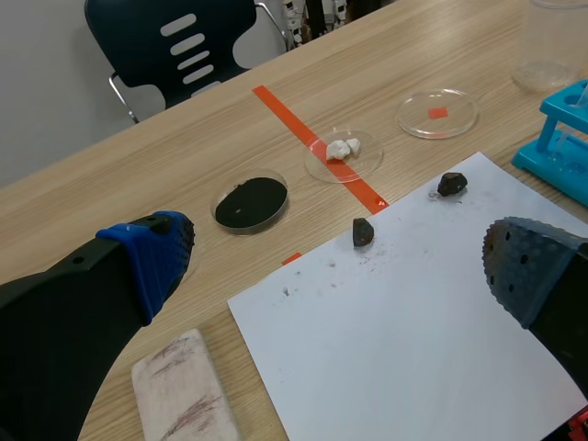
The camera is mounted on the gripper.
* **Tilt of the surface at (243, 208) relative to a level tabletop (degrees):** 3
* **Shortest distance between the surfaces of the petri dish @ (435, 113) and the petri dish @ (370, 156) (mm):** 35
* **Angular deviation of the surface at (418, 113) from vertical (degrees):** 89
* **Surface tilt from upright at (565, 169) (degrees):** 87
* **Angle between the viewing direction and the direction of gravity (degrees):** 41
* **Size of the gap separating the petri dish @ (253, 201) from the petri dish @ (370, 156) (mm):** 29
